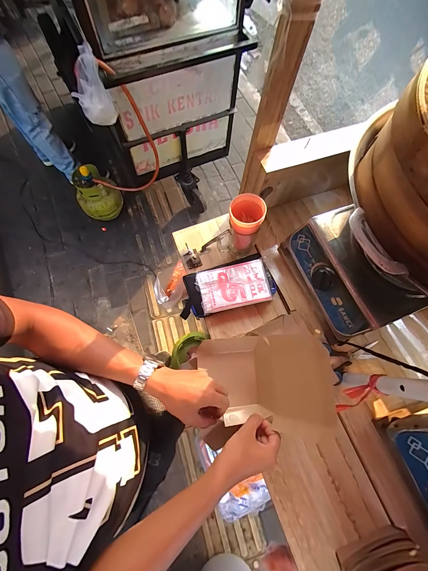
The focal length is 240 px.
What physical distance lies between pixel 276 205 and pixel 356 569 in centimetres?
74.9

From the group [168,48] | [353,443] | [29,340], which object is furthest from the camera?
[168,48]

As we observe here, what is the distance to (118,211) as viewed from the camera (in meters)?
1.52

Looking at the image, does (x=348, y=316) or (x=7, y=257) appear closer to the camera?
(x=348, y=316)

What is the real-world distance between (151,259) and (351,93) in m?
2.15

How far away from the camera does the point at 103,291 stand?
143.5 centimetres

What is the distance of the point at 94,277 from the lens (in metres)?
1.47

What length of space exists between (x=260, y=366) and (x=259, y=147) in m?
0.46

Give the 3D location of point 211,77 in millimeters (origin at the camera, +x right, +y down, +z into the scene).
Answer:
(-11, -820, 955)

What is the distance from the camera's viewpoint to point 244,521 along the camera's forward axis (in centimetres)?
113.4

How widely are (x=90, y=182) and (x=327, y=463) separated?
1.54 meters

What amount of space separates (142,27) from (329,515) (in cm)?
139.7

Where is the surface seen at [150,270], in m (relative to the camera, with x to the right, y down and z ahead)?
(-0.385, -0.092, 1.457)

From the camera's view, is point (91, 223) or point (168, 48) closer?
point (168, 48)

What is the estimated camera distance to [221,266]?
60.9cm

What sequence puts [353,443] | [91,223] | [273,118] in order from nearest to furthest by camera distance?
[273,118], [353,443], [91,223]

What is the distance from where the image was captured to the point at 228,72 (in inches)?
37.99

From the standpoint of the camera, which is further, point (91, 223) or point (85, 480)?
point (91, 223)

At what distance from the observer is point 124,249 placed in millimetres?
1491

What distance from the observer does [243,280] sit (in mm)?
580

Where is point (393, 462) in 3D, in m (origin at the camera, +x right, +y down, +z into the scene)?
(0.367, 0.362, 0.494)

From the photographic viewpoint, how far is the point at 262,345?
0.52m

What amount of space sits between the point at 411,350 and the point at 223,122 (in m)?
1.21
